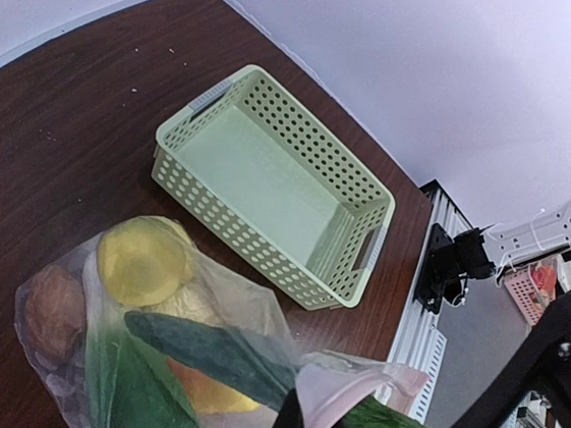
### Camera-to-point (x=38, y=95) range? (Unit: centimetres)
35.0 centimetres

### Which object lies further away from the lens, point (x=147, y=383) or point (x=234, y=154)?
Point (x=234, y=154)

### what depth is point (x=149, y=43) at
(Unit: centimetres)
47.7 centimetres

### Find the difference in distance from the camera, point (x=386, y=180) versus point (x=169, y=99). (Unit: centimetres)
19.1 centimetres

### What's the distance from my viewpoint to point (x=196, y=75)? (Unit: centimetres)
50.2 centimetres

